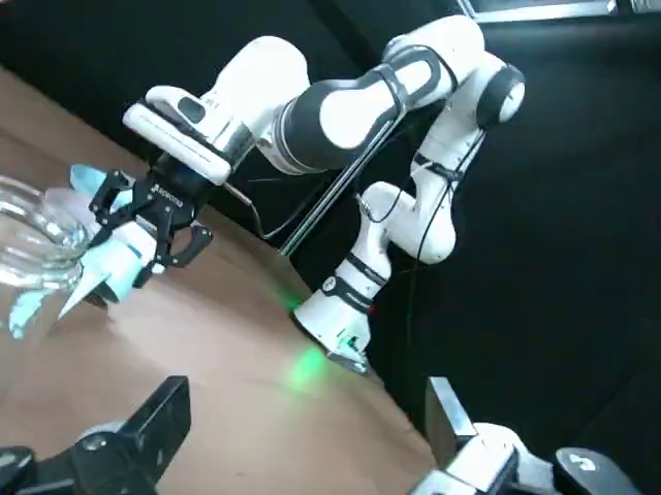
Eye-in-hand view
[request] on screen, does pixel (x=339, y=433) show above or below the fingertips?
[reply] Pixel (x=339, y=433) appears below the fingertips in the picture.
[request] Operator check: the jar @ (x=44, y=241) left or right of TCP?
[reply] The jar @ (x=44, y=241) lies to the gripper's left.
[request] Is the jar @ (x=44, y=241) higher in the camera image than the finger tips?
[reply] Yes.
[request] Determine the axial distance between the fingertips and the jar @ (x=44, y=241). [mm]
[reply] The approach depth from the fingertips to the jar @ (x=44, y=241) is about 27 millimeters.
